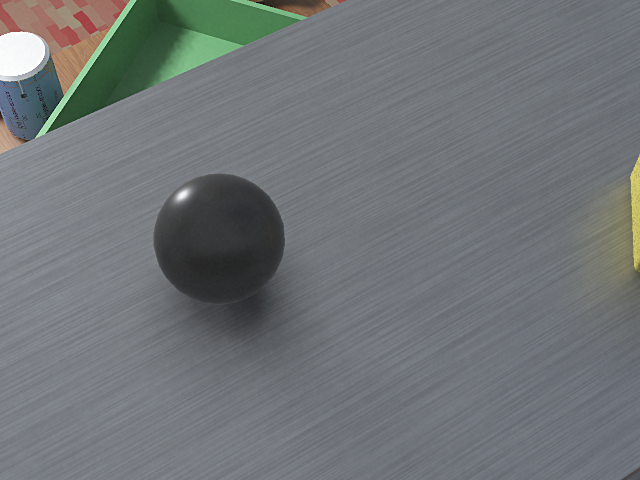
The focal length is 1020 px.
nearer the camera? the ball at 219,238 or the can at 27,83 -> The ball
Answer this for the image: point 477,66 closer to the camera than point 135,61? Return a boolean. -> True
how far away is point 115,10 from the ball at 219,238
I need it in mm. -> ~1896 millimetres
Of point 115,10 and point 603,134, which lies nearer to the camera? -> Point 603,134
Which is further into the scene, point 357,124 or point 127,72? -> Point 127,72
